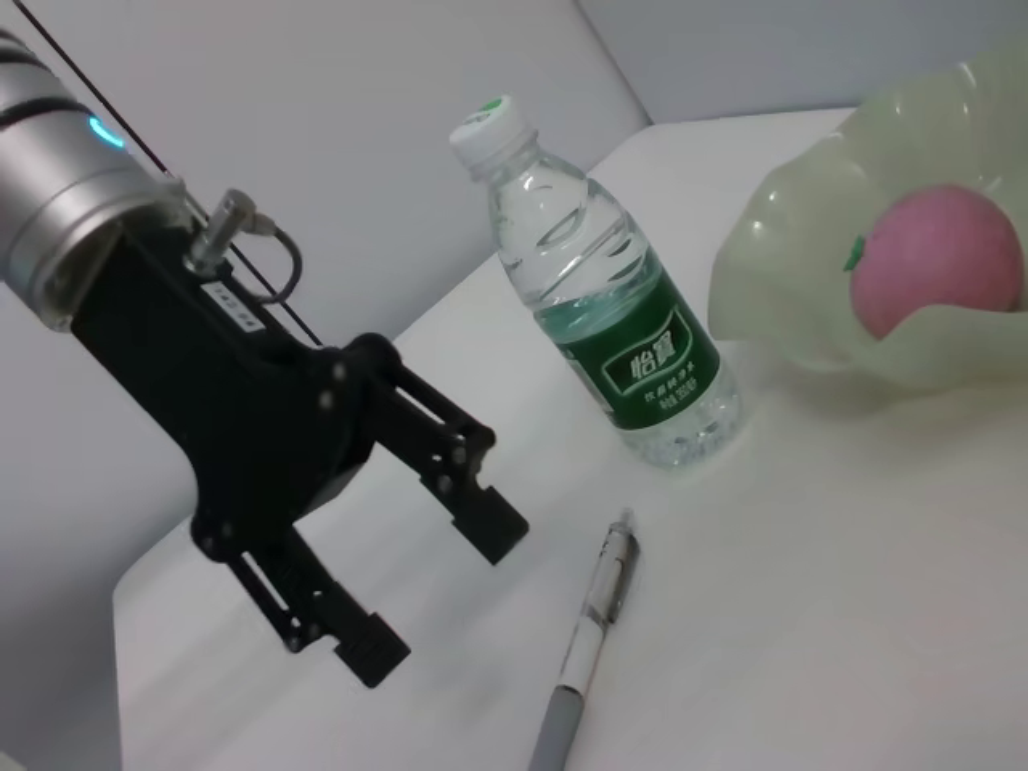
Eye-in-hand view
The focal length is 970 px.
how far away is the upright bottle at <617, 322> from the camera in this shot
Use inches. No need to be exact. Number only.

16

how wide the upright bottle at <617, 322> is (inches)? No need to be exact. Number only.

2

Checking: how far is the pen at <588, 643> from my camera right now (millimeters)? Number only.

383

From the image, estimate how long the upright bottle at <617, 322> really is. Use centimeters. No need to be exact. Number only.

18

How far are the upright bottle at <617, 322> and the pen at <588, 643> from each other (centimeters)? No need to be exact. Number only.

13

